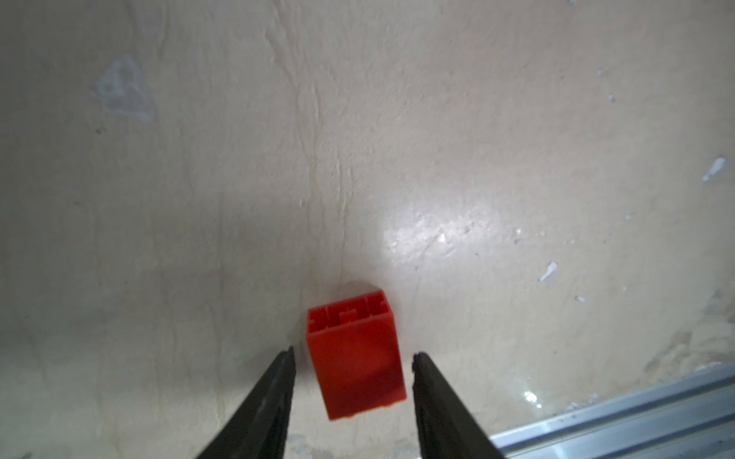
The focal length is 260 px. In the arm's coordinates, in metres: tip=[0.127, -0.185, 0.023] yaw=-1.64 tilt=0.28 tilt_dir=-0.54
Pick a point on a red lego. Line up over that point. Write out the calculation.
Red lego: at (350, 327)
Where the gripper would land: (354, 371)
Gap right in the image: about -0.002 m
Gap up in the image: about 0.018 m
Image right, in the arm's axes = (cos(yaw), sin(yaw)) = (cos(-1.64), sin(-1.64)) = (-0.069, -0.998)
Image up, in the arm's axes = (-sin(yaw), cos(yaw)) = (0.998, -0.069)
Move = gap right * image right + gap up * image up = -0.002 * (-0.069, -0.998) + 0.018 * (0.998, -0.069) = (0.018, 0.001) m
Goal = tip + move = (0.127, -0.185) + (0.018, 0.001) = (0.145, -0.184) m
Distance to move = sqrt(0.018^2 + 0.001^2) = 0.018 m
Lined up to begin with (within 0.02 m)? 0.018 < 0.02, so yes
